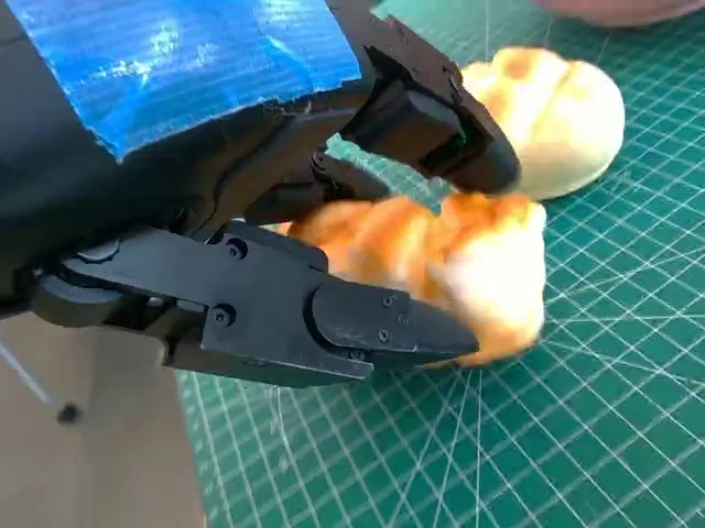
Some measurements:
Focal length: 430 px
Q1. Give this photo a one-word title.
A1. Grasping

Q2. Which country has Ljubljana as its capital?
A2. Ljubljana is the capital of Slovenia.

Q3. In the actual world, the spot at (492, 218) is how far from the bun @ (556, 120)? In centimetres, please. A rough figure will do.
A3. 7

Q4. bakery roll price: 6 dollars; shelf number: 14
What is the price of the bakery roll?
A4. 6 dollars

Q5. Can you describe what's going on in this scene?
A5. A black mechanical gripper is closing around a golden-brown, bread-like item on a green mat with a white grid. Another rounded, bread-like item sits just behind it, and part of a pinkish object shows at the top edge.

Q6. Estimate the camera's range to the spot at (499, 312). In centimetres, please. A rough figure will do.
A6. 13

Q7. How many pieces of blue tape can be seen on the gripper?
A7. There is one piece of blue tape on the gripper.

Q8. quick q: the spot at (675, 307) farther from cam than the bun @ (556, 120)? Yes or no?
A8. No.

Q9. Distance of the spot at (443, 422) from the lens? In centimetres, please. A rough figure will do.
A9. 15

